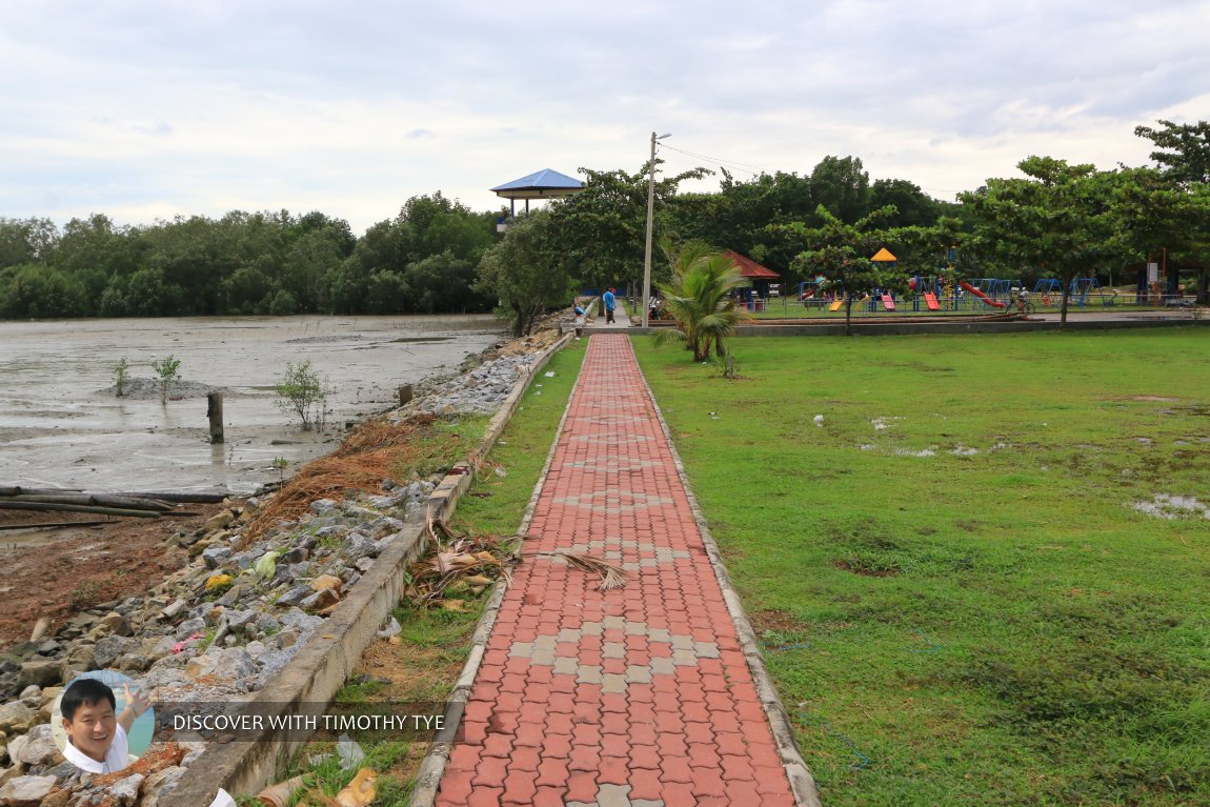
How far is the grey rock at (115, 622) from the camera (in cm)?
731.2
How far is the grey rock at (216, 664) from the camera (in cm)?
498.8
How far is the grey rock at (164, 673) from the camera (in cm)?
506.6
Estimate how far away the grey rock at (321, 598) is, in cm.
580.1
